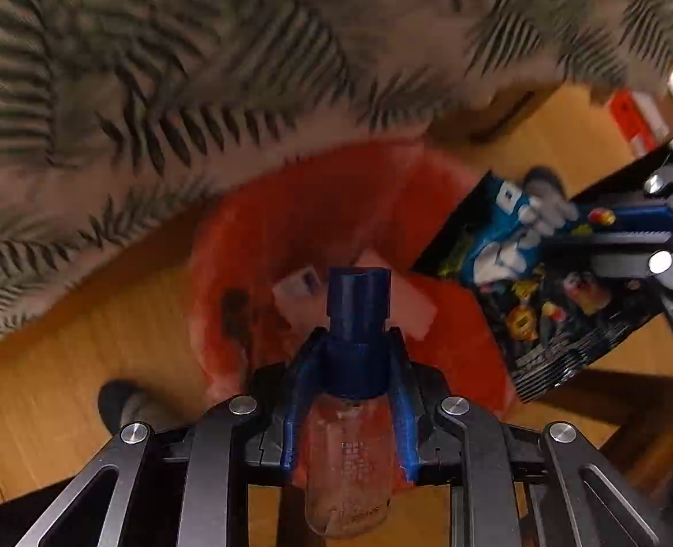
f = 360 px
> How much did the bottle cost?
Can't tell from the photo
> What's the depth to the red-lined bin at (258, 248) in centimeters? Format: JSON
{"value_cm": 33.9}
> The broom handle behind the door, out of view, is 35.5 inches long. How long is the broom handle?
35.5 inches
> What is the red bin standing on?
The wooden floor
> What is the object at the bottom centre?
A clear bottle with a blue cap
